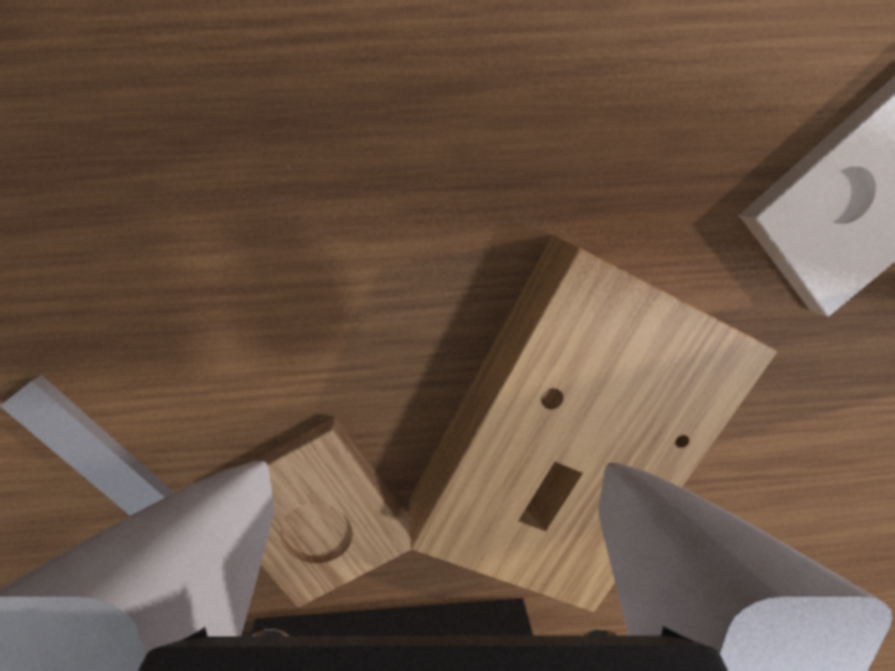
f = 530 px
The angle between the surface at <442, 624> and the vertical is 0°.
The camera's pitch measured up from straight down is 19°.
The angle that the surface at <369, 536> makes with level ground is 0°.
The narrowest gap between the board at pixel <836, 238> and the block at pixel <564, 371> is 0.03 m.
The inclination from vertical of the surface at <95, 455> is 90°.
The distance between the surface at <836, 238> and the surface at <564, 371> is 0.11 m.
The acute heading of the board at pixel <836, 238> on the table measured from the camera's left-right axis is 44°.
